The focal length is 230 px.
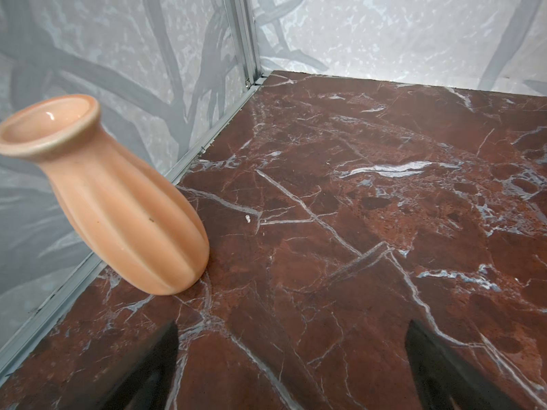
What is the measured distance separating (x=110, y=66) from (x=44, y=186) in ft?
0.429

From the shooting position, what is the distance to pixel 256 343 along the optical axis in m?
0.156

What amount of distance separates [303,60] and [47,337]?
460mm

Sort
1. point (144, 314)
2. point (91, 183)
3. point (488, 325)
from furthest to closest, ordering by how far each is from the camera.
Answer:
point (144, 314) > point (488, 325) > point (91, 183)

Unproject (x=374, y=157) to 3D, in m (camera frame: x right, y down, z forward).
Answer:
(0.114, -0.049, 0.247)

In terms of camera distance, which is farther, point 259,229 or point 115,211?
point 259,229

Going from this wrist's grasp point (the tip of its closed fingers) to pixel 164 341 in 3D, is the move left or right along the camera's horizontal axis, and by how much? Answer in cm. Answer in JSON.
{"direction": "left", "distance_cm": 4.7}

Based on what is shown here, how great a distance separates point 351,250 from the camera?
18.6 cm

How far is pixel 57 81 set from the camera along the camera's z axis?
226 millimetres

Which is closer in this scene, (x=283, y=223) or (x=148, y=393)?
(x=148, y=393)

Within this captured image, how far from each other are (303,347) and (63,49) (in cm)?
31.1

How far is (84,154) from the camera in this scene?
105 mm

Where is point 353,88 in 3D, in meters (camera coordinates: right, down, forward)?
(0.123, -0.166, 0.341)

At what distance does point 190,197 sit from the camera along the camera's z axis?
9.74 inches

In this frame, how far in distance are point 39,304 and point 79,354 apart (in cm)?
12.8

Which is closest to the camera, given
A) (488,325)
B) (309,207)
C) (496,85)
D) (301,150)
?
(488,325)

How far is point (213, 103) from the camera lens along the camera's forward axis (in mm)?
406

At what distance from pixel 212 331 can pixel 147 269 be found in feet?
0.200

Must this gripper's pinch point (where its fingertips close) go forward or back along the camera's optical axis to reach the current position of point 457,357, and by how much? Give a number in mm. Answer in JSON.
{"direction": "back", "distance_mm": 26}

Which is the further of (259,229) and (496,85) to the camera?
(496,85)

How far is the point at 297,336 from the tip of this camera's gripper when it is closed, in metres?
0.070

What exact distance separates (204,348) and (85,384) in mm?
76

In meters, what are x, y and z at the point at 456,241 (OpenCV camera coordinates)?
(0.151, 0.028, 0.177)

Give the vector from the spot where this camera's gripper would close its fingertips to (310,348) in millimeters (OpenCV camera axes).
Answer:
(18, 38, 56)

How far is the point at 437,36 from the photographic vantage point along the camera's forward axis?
308mm

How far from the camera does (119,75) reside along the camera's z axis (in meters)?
0.269

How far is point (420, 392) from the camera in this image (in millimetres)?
79
